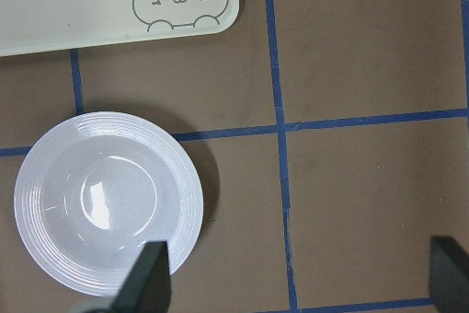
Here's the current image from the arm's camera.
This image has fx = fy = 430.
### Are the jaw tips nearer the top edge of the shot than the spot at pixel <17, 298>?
Yes.

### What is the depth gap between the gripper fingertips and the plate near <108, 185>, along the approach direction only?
361 millimeters.

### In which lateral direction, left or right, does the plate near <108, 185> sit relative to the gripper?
Left.

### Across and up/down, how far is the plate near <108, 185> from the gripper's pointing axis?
Left by 206 millimeters, then down by 96 millimeters.

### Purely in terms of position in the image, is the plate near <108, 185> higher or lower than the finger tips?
Higher.

